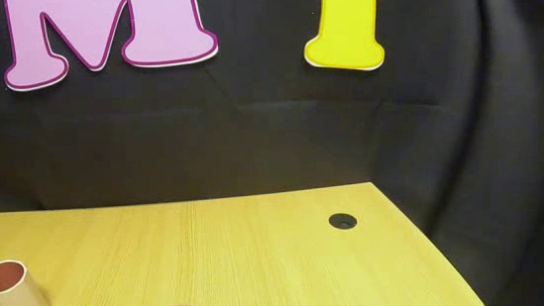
the depth at the surface at [218, 215]? Use a full sentence.
Answer:
From the viewpoint of this photo, the surface at [218, 215] is 595 millimeters away.
need distance the surface at [351, 182] to the surface at [328, 268]
Use a full sentence.
Answer:
The surface at [351, 182] and the surface at [328, 268] are 296 millimeters apart.
Work out how far the surface at [206, 271] is from the camera's viewpoint. Use a full sentence.
Answer:
Looking through the camera, the surface at [206, 271] is about 440 millimeters away.
The surface at [351, 182] vs the surface at [51, 68]: how much deeper into the scene is the first? Use a full sentence.
Answer:
The difference in camera distance, the surface at [351, 182] minus the surface at [51, 68], is 303 millimeters.
What's the camera's distance to the surface at [114, 280]? Use a full sentence.
Answer:
Judging by eye, the surface at [114, 280] is 393 millimeters from the camera.
Estimate depth: the surface at [328, 268]. Use a full sentence.
Answer:
The camera's distance to the surface at [328, 268] comes out to 459 millimeters.
The surface at [37, 278]: less than 200 millimeters from camera?
Answer:
No.
